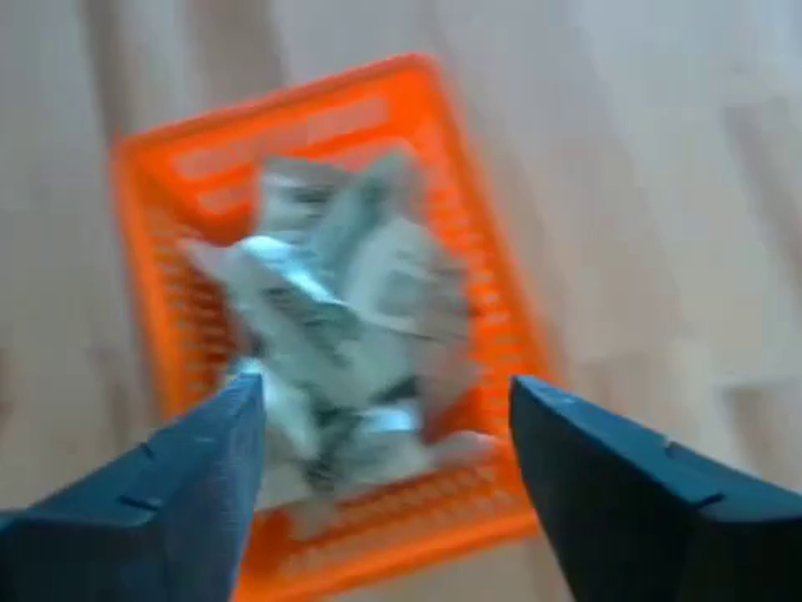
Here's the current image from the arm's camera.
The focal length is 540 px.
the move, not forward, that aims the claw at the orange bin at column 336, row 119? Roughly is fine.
Move the gripper 1cm left and 5cm up.
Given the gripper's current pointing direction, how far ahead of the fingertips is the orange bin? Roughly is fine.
About 10cm along the axis.
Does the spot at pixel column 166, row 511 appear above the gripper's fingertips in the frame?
No.
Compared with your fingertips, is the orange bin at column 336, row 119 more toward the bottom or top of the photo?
The orange bin at column 336, row 119 is nearer the top of the photo than the fingertips.
